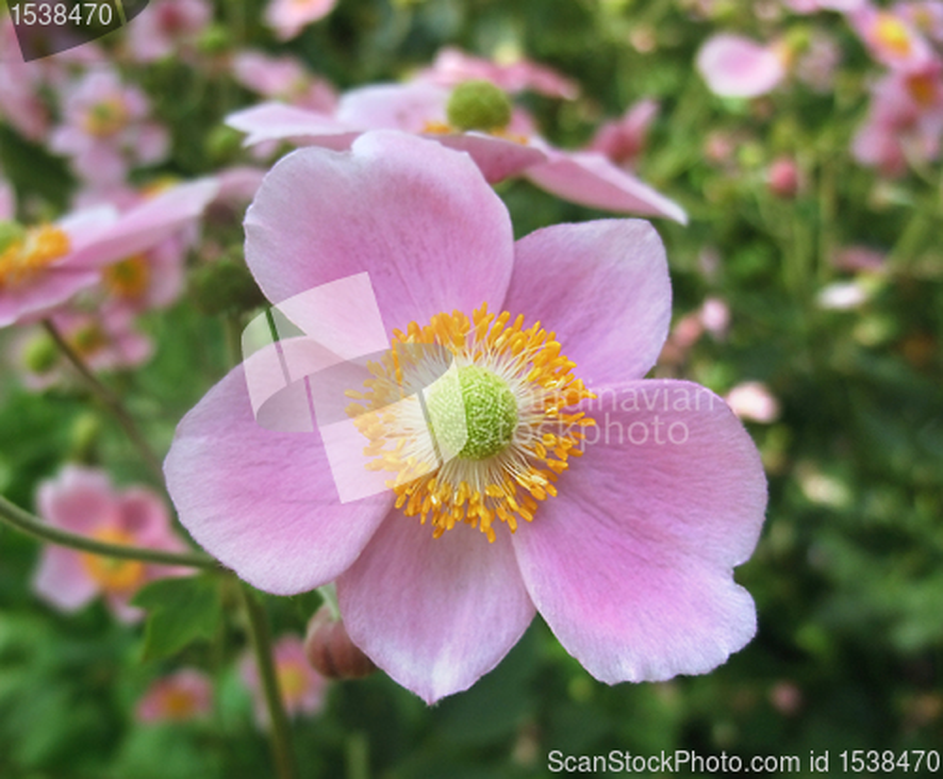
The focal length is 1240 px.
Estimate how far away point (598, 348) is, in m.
0.135
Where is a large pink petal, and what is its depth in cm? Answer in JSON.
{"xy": [651, 536], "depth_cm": 13.0}
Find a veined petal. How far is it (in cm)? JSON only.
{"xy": [381, 227], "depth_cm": 13.2}
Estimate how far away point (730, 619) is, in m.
0.123
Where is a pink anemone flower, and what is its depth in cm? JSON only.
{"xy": [498, 489], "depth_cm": 13.3}
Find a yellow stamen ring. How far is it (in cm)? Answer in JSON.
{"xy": [481, 387], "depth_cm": 13.7}
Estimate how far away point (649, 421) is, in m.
0.130
